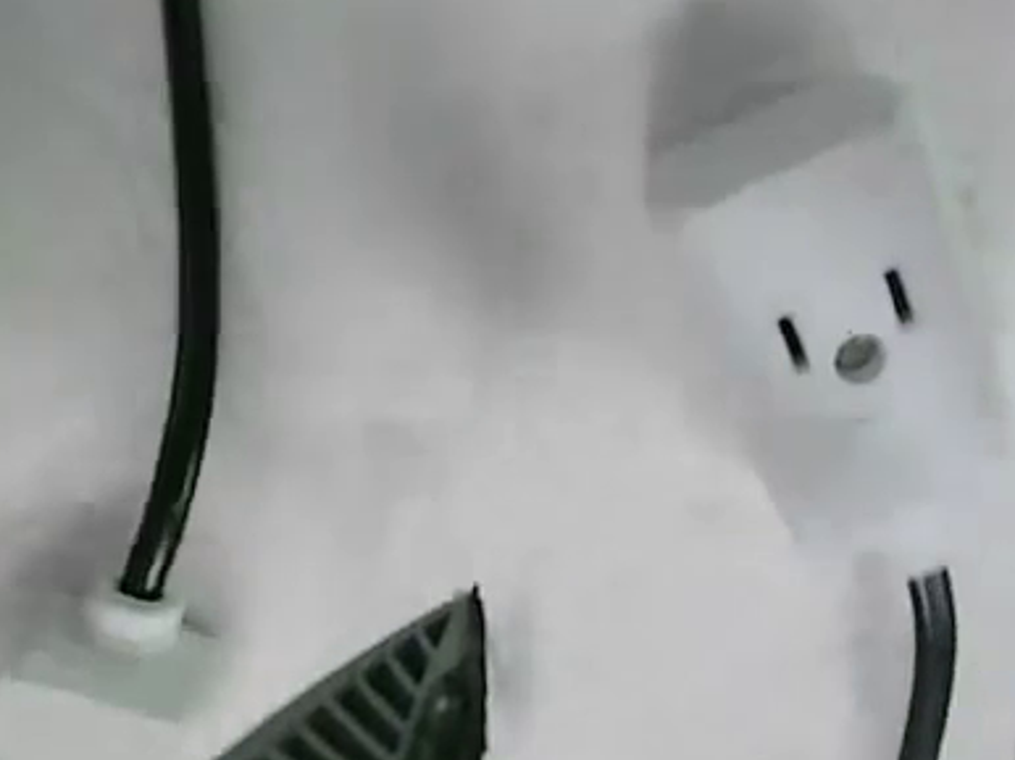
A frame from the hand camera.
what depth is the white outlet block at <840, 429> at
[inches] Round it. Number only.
6

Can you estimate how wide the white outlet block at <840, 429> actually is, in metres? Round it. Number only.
0.03

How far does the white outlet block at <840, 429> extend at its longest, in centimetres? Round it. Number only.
6

